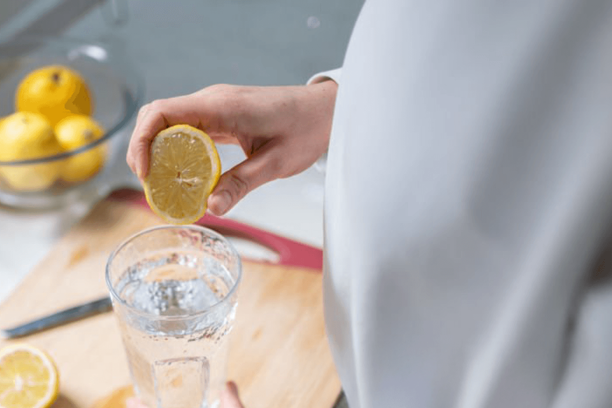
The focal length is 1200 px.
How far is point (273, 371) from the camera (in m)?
0.967
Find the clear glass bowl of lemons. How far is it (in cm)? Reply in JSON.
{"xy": [31, 117], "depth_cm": 108.4}
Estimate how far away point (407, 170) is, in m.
0.688
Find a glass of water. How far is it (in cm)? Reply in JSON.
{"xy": [176, 318], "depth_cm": 83.8}
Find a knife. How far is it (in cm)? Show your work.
Pixel: (61, 318)
Edge pixels: (3, 335), (112, 302)
Apparent span = sqrt((112 - 3)^2 + (335 - 302)^2) = 114 px
Physical span ≈ 9.4 cm
Depth = focal length * physical span / apparent span = 1200 * 9.4 / 114 = 98.9 cm
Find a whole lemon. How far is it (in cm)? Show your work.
Pixel: (28, 147)
Edge pixels: (20, 112), (34, 191)
Apparent span = sqrt((34 - 20)^2 + (191 - 112)^2) = 80 px
Physical span ≈ 7.2 cm
Depth = focal length * physical span / apparent span = 1200 * 7.2 / 80 = 108.0 cm
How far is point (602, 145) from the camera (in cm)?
62.5
